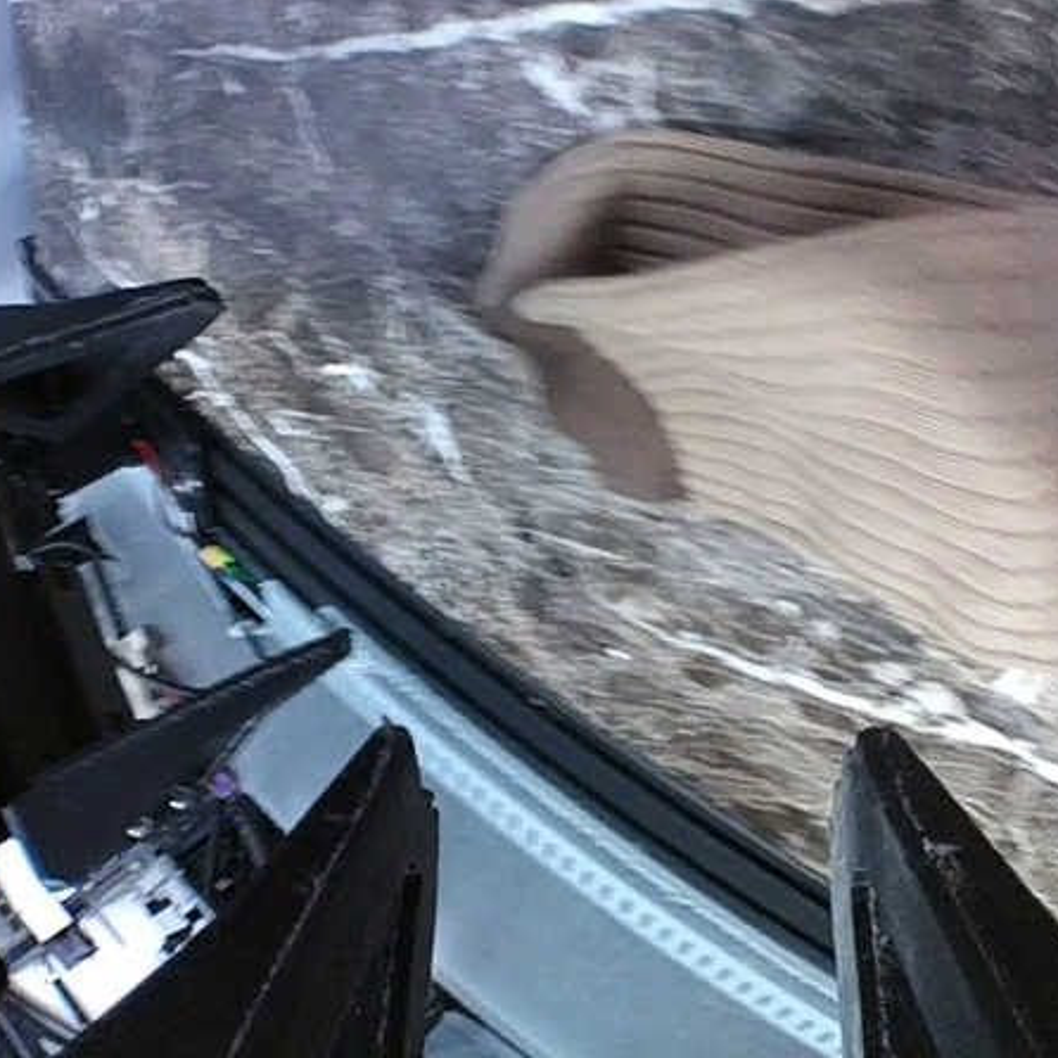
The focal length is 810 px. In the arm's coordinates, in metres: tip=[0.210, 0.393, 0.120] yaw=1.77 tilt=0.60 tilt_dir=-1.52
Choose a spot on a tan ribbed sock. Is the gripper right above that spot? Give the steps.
Tan ribbed sock: pixel (829, 352)
Where the gripper would land: (886, 484)
Offset right in the picture: about -0.012 m
Offset up in the picture: about 0.023 m
Picture right, in the arm's axes = (cos(yaw), sin(yaw)) = (cos(1.77), sin(1.77)) = (-0.198, 0.980)
Picture up, in the arm's axes = (-sin(yaw), cos(yaw)) = (-0.980, -0.198)
Move = offset right * picture right + offset up * picture up = -0.012 * (-0.198, 0.980) + 0.023 * (-0.980, -0.198) = (-0.020, -0.016) m
New position = tip + move = (0.210, 0.393) + (-0.020, -0.016) = (0.190, 0.377) m
Distance to move = sqrt((-0.020)^2 + (-0.016)^2) = 0.026 m
Lined up (within 0.02 m)? 0.026 >= 0.02, so no
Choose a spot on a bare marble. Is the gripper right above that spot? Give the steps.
Bare marble: pixel (297, 110)
Where the gripper would land: (886, 484)
Offset right in the picture: about -0.207 m
Offset up in the picture: about 0.060 m
Picture right, in the arm's axes = (cos(yaw), sin(yaw)) = (cos(1.77), sin(1.77)) = (-0.198, 0.980)
Picture up, in the arm's axes = (-sin(yaw), cos(yaw)) = (-0.980, -0.198)
Move = offset right * picture right + offset up * picture up = -0.207 * (-0.198, 0.980) + 0.060 * (-0.980, -0.198) = (-0.018, -0.215) m
New position = tip + move = (0.210, 0.393) + (-0.018, -0.215) = (0.192, 0.178) m
Distance to move = sqrt((-0.018)^2 + (-0.215)^2) = 0.216 m
Lined up (within 0.02 m)? 0.216 >= 0.02, so no
